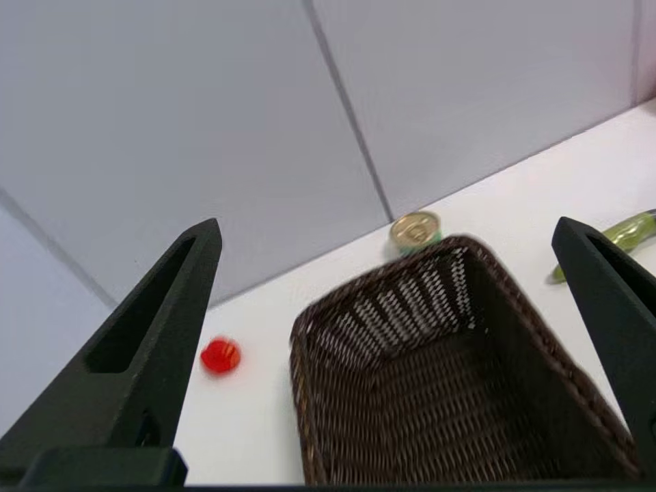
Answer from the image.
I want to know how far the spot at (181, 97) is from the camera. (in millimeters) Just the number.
502
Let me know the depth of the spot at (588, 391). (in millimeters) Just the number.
252
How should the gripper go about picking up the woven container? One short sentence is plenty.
Pinch one of its rims gently and lift slowly so the weave isn't crushed.
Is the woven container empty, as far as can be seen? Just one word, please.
Yes
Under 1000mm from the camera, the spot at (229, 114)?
yep
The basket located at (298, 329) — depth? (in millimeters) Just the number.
412
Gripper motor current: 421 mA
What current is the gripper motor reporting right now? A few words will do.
421 mA
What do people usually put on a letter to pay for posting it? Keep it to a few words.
A postage stamp
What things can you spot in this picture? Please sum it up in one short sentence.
I can see a brown woven basket, a small red object, a can and a long green item on a white surface, with dark gripper fingers at the edges.
